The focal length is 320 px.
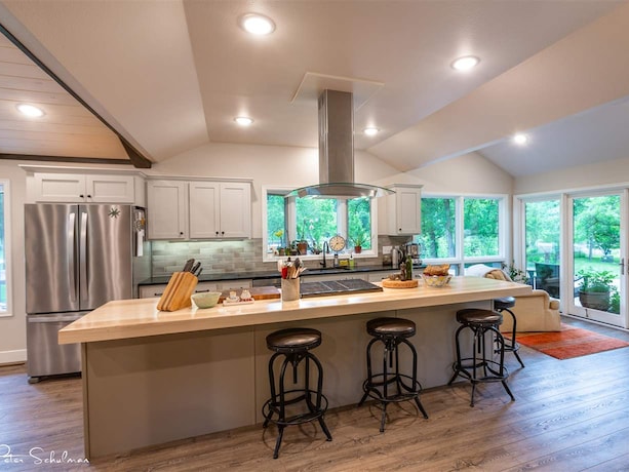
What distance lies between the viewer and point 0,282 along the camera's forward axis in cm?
395

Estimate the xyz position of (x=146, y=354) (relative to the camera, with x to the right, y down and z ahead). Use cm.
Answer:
(-118, 83, 226)

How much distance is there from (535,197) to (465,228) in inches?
54.7

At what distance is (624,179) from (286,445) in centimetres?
570

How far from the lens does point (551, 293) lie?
577 centimetres

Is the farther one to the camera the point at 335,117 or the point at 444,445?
the point at 335,117

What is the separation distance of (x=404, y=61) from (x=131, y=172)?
320 centimetres

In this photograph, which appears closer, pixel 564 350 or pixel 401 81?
pixel 401 81

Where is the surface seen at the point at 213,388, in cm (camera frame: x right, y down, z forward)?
(-74, 113, 238)

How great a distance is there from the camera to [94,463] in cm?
213

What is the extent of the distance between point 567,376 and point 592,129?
3.37 m

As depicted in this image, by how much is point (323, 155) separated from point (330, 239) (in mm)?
2257

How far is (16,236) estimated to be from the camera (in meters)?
3.89

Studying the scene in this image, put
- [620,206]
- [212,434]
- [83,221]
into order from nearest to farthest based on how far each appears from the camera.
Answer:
[212,434] → [83,221] → [620,206]

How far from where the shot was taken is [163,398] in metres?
2.29

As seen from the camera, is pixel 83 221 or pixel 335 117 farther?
pixel 83 221

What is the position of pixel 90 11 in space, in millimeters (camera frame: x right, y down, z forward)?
(-1209, -1213, 1749)

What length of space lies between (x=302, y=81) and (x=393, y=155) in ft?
9.20

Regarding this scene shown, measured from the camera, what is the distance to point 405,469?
6.59 feet

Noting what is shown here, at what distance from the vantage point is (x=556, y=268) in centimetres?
562

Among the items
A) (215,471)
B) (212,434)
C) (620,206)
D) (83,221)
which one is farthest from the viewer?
(620,206)

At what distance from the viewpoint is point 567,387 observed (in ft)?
9.73

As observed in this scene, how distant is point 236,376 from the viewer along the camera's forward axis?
2.43 metres
